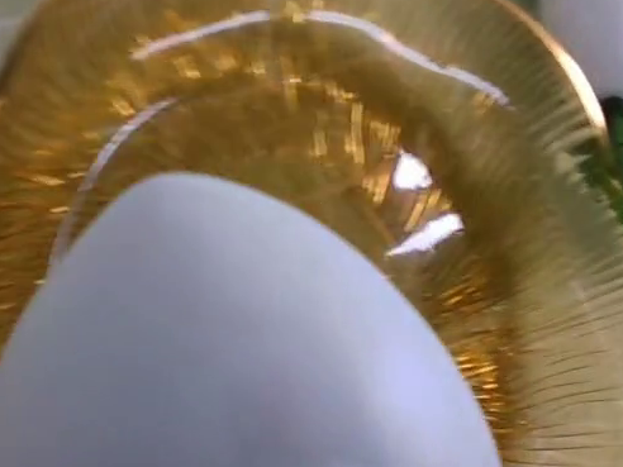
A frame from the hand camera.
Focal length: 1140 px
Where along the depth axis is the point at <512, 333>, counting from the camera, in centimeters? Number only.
40.7
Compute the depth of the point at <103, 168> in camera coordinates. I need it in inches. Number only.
12.6
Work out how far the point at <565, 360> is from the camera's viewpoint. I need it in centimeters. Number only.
40.2
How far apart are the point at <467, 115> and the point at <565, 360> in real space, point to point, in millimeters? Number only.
92
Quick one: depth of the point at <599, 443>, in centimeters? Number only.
38.8
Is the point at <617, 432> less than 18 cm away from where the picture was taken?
no
